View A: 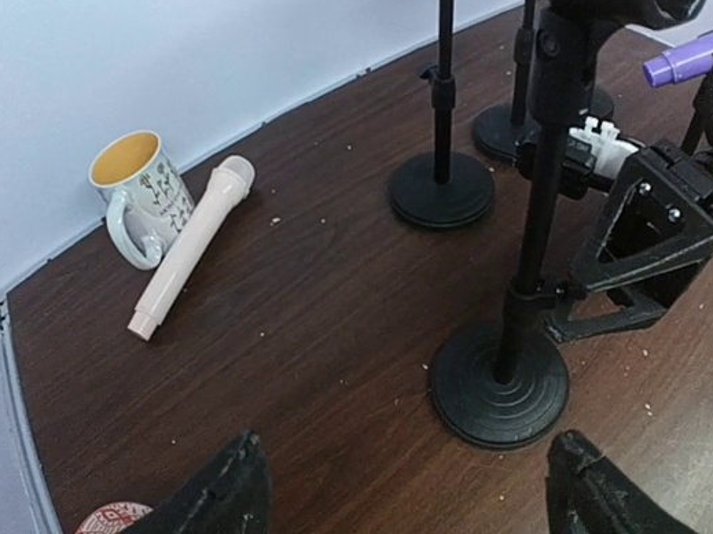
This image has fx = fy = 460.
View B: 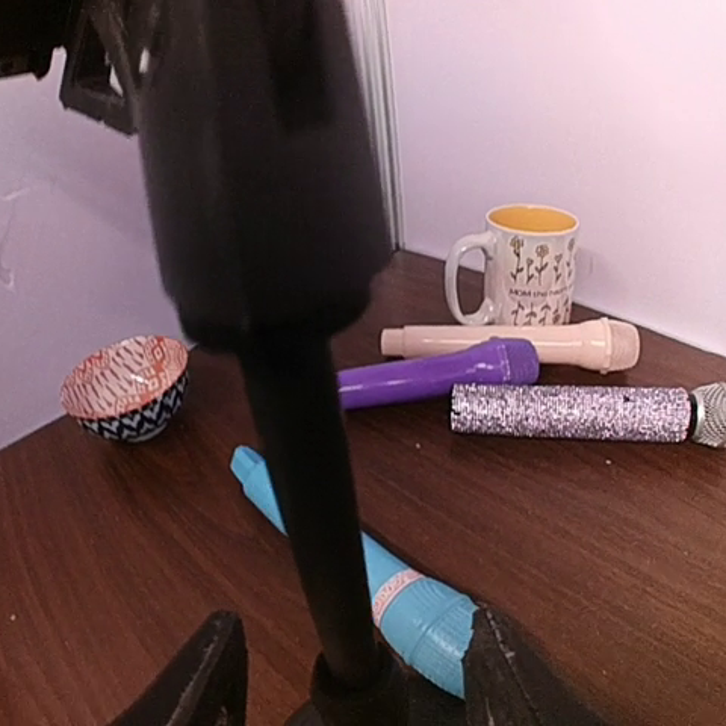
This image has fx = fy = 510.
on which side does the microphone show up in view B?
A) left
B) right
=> B)
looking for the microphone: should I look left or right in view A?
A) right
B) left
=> A)
